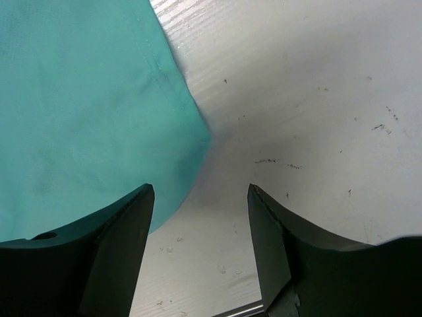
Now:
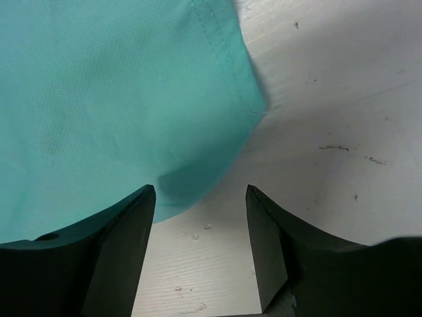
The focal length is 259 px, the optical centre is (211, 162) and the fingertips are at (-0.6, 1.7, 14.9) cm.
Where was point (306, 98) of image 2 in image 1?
[240, 129]
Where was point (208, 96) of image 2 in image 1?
[169, 134]
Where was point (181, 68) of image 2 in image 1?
[147, 116]
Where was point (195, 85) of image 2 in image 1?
[158, 127]
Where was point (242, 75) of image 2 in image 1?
[193, 117]
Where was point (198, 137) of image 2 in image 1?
[165, 165]
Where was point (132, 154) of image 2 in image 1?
[112, 186]
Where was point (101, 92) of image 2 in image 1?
[83, 140]
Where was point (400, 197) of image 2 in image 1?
[316, 191]
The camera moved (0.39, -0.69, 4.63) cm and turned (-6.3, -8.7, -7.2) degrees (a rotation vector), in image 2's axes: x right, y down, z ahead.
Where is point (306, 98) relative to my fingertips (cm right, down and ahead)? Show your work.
Match in image 1: (240, 129)
Lens distortion: small, but the point shifts too little to triangulate reliably
Depth by eye ≈ 13.1 cm
Right of the camera = (x - centre x) * depth / focal length = (306 - 211) * 13.1 / 259 = 4.8 cm
Down from the camera = (y - centre y) * depth / focal length = (98 - 162) * 13.1 / 259 = -3.2 cm
From the fingertips = (right, down, depth) - fingertips = (4.8, -3.2, 13.1) - (-0.6, 1.7, 14.9) = (5.4, -4.9, -1.8) cm
Between the fingers? no
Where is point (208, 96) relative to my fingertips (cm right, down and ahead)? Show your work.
Match in image 1: (169, 134)
Lens distortion: small
With the camera's turn undone = (169, 134) rotated by (6.3, 8.7, 7.2) degrees = (214, 103)
Shift in y = 103 - 96 = 7 px, too small to triangulate
Depth by eye ≈ 14.1 cm
Right of the camera = (x - centre x) * depth / focal length = (208 - 211) * 14.1 / 259 = -0.2 cm
Down from the camera = (y - centre y) * depth / focal length = (96 - 162) * 14.1 / 259 = -3.6 cm
From the fingertips = (right, down, depth) - fingertips = (-0.2, -3.6, 14.1) - (-0.6, 1.7, 14.9) = (0.4, -5.3, -0.8) cm
Between the fingers? no
